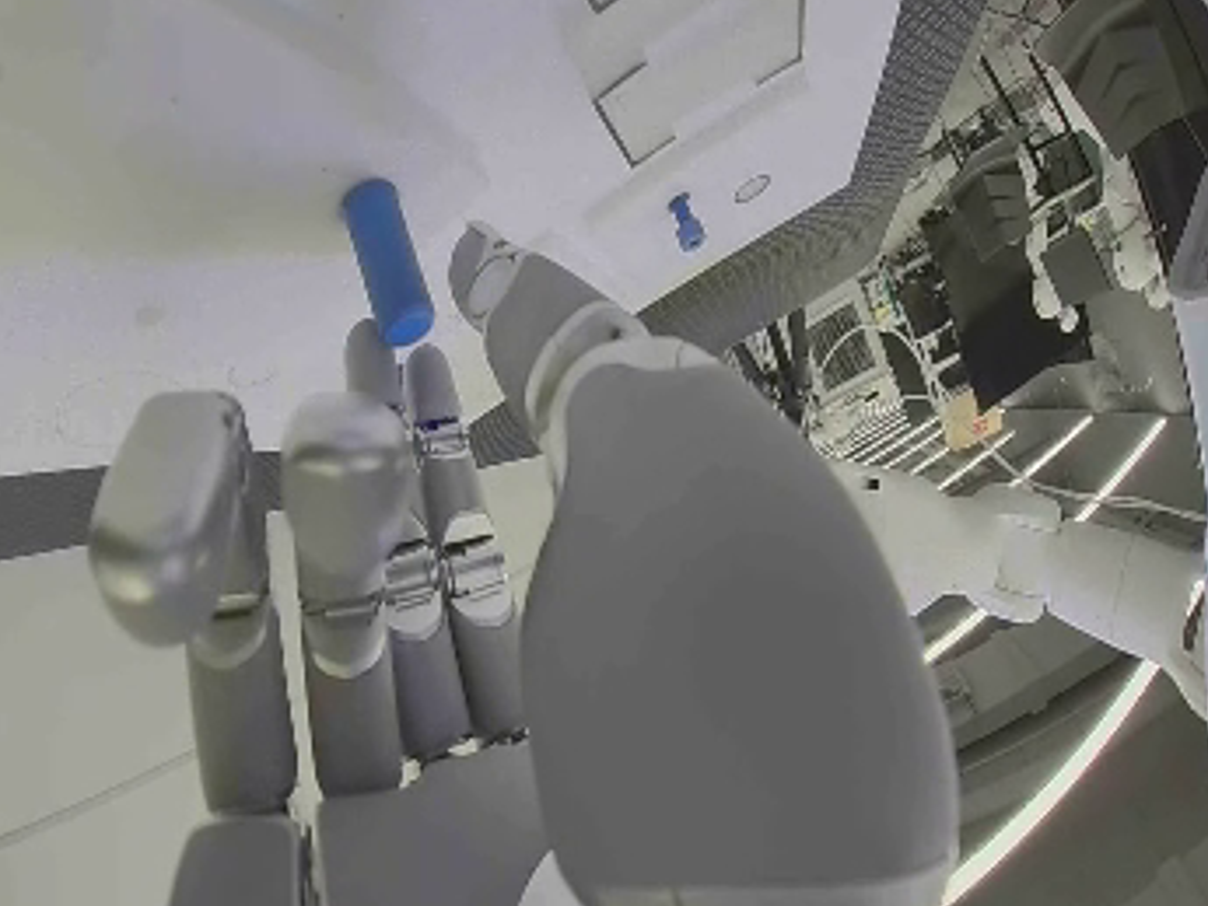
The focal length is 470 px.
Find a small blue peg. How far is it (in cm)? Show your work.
Pixel: (386, 260)
Endpoints: (362, 180), (413, 343)
Span in pixels = √((413 - 362)² + (343 - 180)²) = 171 px
Real span ≈ 4.7 cm
Distance from the camera = focal length · real span / span in pixels = 470 · 4.7 / 171 = 12.9 cm
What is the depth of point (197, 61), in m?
0.071
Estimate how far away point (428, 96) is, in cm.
11.4
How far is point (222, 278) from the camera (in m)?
0.131
